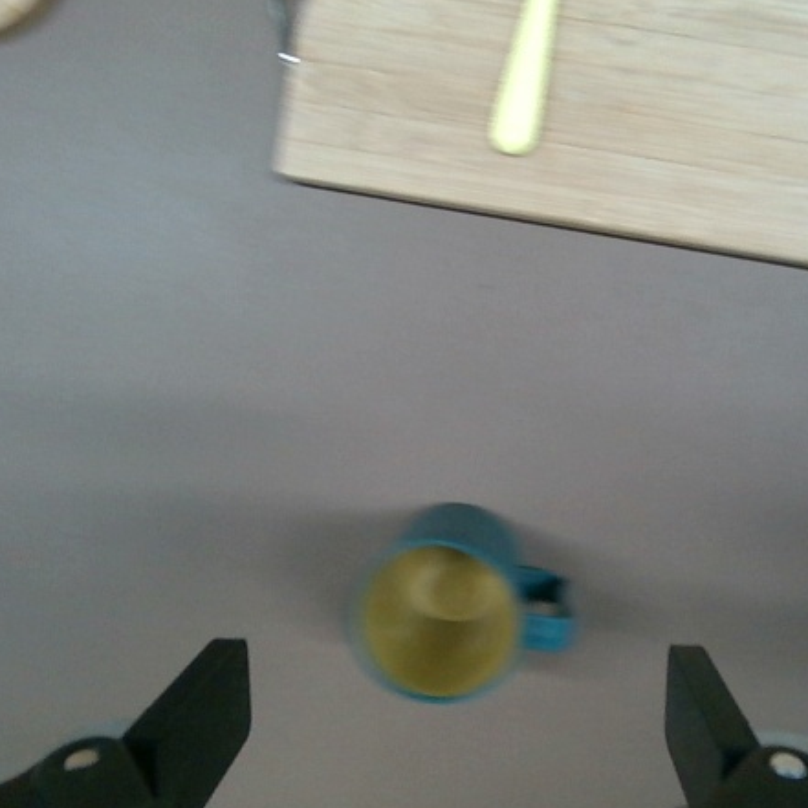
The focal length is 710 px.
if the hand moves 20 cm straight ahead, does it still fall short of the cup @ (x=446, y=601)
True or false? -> True
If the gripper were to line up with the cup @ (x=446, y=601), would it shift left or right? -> Left
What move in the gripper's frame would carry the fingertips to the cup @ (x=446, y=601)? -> Left: 2.5 cm, down: 7.4 cm, forward: 25.9 cm
